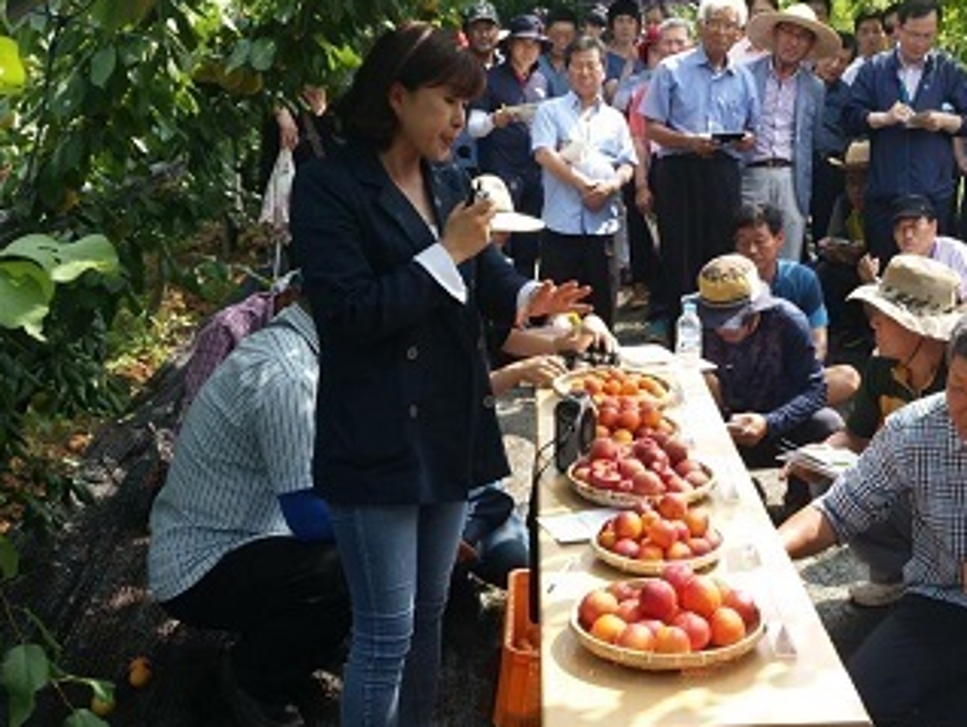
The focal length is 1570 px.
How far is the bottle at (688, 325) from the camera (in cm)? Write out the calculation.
Opposite edges: (688, 294), (688, 363)
Real size ≈ 26.1 cm
Apparent size = 363 - 294 = 69 px
Depth = focal length · real size / apparent size = 1570 · 26.1 / 69 = 593.9 cm
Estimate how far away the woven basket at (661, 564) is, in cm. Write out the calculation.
Opposite edges: (593, 554), (717, 562)
Real size ≈ 27.9 cm
Apparent size = √((717 - 593)² + (562 - 554)²) = 124 px
Depth = focal length · real size / apparent size = 1570 · 27.9 / 124 = 353.2 cm
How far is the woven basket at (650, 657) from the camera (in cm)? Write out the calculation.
Opposite edges: (575, 639), (762, 637)
Real size ≈ 36.0 cm
Apparent size = √((762 - 575)² + (639 - 637)²) = 187 px
Depth = focal length · real size / apparent size = 1570 · 36.0 / 187 = 302.2 cm
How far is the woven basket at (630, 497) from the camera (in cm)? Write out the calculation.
Opposite edges: (570, 486), (715, 483)
Real size ≈ 37.2 cm
Apparent size = √((715 - 570)² + (486 - 483)²) = 145 px
Depth = focal length · real size / apparent size = 1570 · 37.2 / 145 = 402.8 cm
